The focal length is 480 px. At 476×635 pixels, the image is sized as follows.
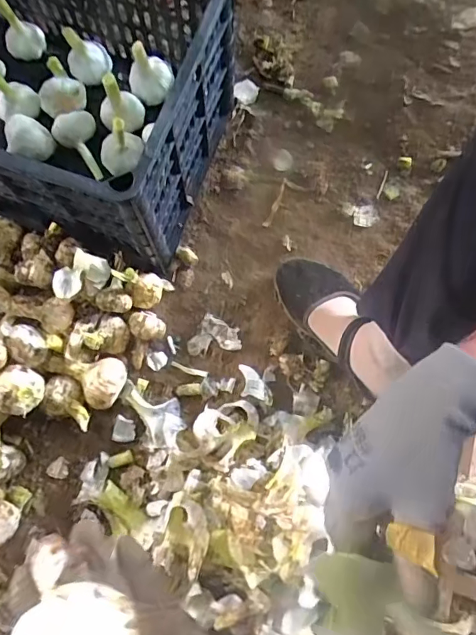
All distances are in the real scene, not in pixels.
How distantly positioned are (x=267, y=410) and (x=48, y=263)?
34.3cm

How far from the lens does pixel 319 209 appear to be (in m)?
0.67

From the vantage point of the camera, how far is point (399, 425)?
278 mm

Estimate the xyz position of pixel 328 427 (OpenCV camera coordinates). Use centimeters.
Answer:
(11.5, 14.0, 60.9)

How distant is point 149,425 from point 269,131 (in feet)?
1.47

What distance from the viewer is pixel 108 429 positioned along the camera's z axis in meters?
0.62

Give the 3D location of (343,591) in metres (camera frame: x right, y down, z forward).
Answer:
(0.065, 0.170, 0.294)

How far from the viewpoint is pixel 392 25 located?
2.321 ft

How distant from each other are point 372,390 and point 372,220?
0.828 ft

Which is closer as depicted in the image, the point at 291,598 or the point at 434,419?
the point at 434,419

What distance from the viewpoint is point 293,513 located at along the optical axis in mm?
478

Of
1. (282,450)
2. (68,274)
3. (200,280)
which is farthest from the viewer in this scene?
(200,280)

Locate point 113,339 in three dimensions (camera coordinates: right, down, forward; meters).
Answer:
(-0.158, 0.028, 0.604)

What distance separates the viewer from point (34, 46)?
665 mm

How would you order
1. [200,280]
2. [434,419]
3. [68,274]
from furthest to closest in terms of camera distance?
[200,280] → [68,274] → [434,419]

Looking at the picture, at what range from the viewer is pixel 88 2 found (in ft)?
1.97

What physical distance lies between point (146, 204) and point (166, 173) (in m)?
0.07

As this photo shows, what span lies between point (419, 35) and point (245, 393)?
571 millimetres

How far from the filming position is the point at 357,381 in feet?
1.84

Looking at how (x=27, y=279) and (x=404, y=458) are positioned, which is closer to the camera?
(x=404, y=458)

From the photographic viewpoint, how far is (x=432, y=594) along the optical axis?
25.9cm

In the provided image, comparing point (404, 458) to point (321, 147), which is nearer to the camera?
point (404, 458)

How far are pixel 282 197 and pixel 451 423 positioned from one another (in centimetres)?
46.5
